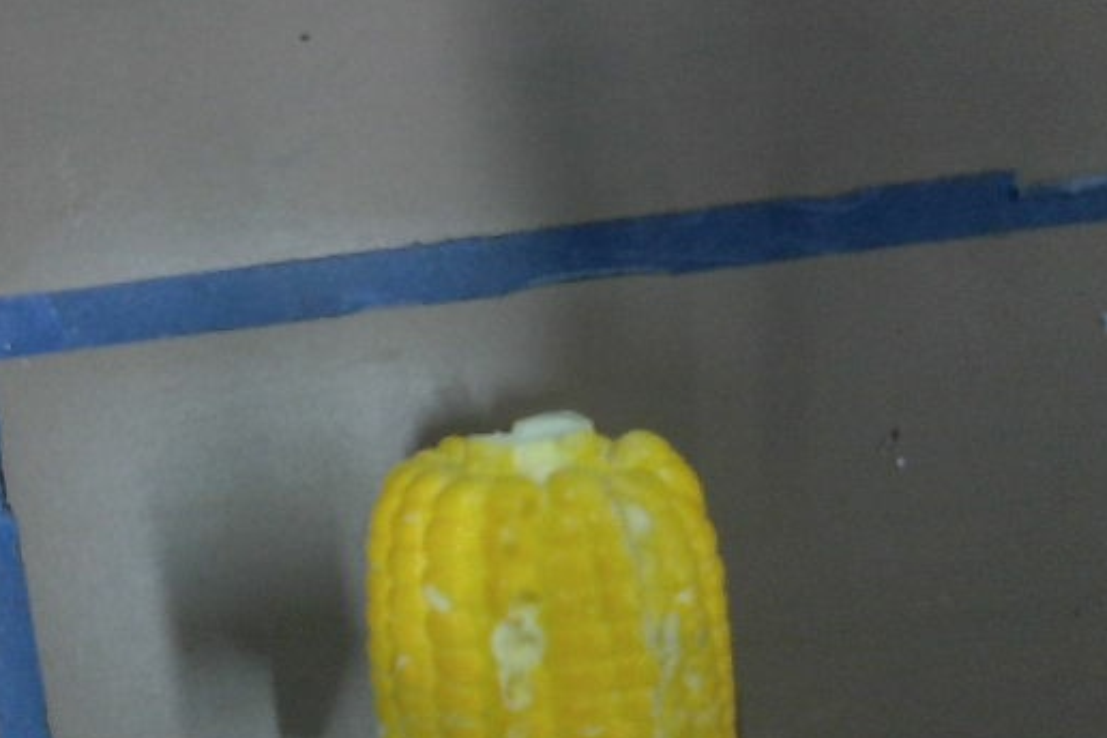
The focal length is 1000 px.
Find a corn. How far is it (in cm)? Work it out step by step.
Position in the image: (552, 640)
Edges: (376, 697), (731, 681)
Span in the image = sqrt((731 - 376)^2 + (697 - 681)^2) = 355 px
Real span: about 4.7 cm
Depth = focal length * real span / span in the image = 1000 * 4.7 / 355 = 13.2 cm
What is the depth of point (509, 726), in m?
0.123
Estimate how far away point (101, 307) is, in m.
0.158
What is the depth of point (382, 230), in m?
0.156
